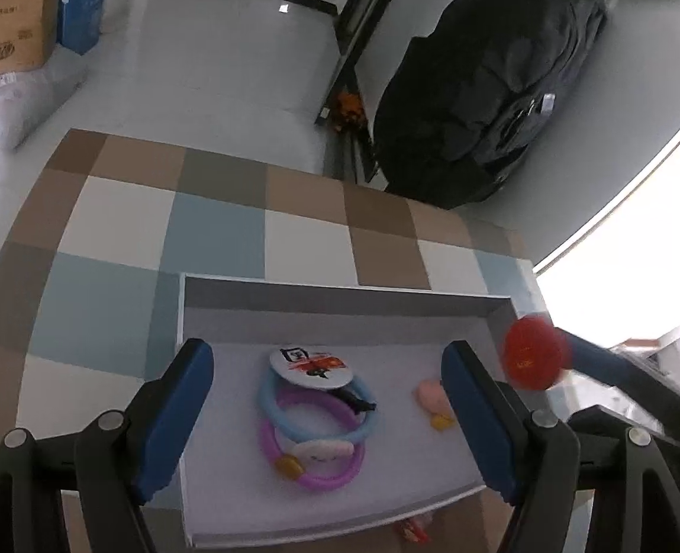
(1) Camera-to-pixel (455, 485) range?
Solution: 185 mm.
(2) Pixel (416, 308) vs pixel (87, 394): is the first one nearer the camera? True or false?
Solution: False.
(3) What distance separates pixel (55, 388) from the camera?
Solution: 126 mm.
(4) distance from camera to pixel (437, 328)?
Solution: 214 mm.
